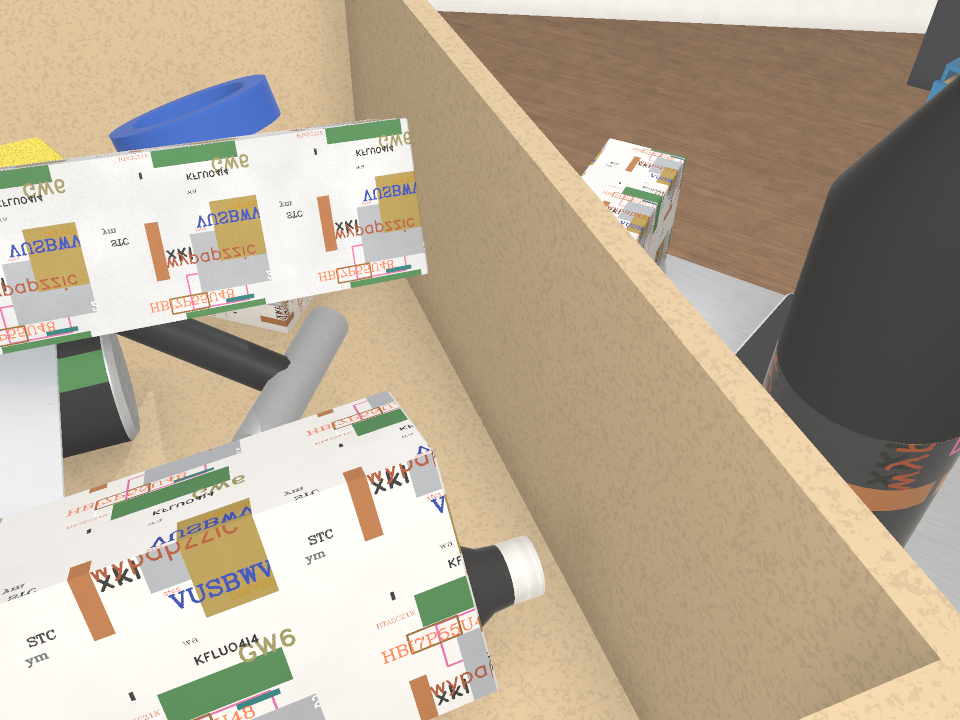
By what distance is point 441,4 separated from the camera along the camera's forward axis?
3.29m

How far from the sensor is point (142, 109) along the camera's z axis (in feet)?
2.08

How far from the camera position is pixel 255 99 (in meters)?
0.54

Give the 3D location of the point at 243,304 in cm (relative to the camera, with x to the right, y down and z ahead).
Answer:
(-10.2, -2.4, 38.4)

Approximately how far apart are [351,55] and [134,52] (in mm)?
151

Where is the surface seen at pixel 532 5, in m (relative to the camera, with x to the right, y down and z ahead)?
(0.194, -1.309, 3.272)

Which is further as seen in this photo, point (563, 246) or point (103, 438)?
point (103, 438)

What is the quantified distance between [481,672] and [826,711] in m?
0.13

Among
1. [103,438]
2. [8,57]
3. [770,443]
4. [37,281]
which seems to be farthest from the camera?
[8,57]

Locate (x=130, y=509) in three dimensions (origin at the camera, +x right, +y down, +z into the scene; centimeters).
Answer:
(-11.4, 4.9, 28.9)

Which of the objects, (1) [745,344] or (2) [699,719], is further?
(1) [745,344]

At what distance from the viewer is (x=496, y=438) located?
21.33 inches

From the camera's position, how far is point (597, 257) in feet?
1.13

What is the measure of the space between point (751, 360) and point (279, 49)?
40.2 cm

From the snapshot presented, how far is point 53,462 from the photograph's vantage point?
362mm

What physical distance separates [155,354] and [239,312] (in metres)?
0.06

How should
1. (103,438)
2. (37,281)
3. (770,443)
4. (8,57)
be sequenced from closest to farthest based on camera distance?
(770,443) → (37,281) → (103,438) → (8,57)

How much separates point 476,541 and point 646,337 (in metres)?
0.22

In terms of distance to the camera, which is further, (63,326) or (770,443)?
(63,326)

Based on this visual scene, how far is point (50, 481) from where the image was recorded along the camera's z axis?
357mm

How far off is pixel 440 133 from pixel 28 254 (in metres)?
0.23

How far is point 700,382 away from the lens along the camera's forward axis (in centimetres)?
29.4

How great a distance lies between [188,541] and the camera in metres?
0.26
